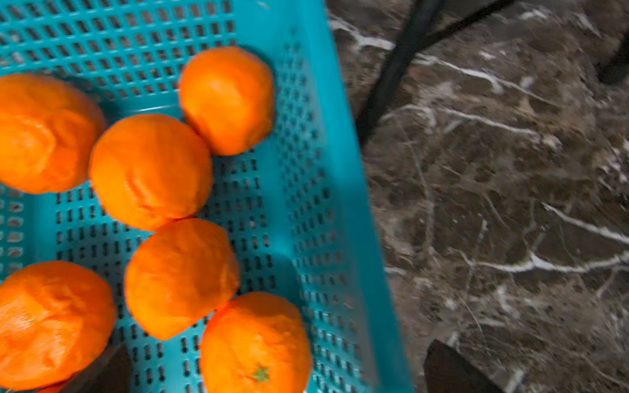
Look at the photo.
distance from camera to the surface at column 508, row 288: 0.26 meters
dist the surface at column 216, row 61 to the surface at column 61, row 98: 0.11 meters
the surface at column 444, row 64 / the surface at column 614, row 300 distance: 0.23 meters
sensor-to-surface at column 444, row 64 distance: 0.30 meters
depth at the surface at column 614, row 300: 0.27 meters
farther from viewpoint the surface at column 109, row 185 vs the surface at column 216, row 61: The surface at column 216, row 61
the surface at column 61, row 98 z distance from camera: 0.17 meters
